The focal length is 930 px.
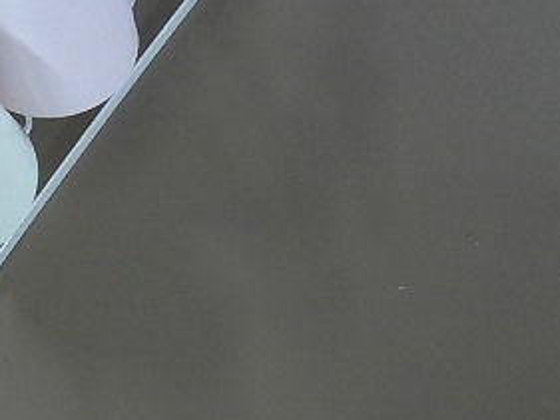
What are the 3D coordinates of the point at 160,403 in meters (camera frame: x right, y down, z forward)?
(-0.059, 0.095, 0.449)

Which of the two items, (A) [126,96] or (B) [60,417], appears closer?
(B) [60,417]

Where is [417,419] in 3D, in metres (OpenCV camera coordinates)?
(0.067, 0.103, 0.460)

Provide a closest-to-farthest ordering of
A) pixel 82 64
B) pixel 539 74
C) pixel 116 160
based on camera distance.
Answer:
pixel 82 64
pixel 116 160
pixel 539 74

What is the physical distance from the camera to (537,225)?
1.608 feet

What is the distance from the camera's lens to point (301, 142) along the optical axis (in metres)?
0.49

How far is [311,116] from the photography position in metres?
0.49

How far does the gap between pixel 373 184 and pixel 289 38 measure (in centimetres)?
9.0

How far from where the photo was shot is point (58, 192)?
1.547ft

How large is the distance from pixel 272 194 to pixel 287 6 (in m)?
0.10

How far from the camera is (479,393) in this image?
466 millimetres

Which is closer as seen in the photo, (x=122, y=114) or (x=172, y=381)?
(x=172, y=381)

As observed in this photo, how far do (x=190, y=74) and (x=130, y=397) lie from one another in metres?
0.17

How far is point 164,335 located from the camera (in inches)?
18.03

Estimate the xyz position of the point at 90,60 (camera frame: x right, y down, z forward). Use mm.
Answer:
(-78, -62, 383)

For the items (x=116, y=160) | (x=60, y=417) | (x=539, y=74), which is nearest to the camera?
(x=60, y=417)

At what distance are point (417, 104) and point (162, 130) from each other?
0.13 m

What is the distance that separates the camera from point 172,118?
0.49m

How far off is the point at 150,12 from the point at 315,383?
0.21 metres

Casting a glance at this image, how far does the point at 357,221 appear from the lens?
482 millimetres

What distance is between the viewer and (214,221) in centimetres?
47.5

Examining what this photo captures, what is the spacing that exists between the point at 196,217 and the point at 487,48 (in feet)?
0.58
